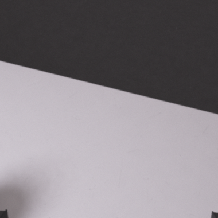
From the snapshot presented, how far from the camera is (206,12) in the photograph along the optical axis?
2558 mm

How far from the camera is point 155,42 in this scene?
7.202 feet

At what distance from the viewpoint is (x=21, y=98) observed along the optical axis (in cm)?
41.8

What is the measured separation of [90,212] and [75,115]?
147mm

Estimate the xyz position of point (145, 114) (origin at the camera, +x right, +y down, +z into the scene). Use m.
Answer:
(0.052, 0.009, 0.393)

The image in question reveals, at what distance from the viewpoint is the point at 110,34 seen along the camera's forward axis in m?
2.287

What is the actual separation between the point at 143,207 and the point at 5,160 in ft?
0.582

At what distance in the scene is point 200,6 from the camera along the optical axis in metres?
2.642

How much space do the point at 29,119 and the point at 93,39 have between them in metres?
1.939

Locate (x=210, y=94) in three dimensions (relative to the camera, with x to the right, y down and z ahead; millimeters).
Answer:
(644, -93, 1758)

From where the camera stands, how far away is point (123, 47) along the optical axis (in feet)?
7.037

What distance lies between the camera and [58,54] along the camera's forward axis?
6.851 feet

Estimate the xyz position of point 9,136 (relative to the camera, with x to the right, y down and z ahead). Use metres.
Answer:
(-0.134, 0.037, 0.365)

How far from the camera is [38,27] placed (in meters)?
2.376

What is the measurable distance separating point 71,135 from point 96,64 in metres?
1.664

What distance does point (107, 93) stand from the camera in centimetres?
42.6
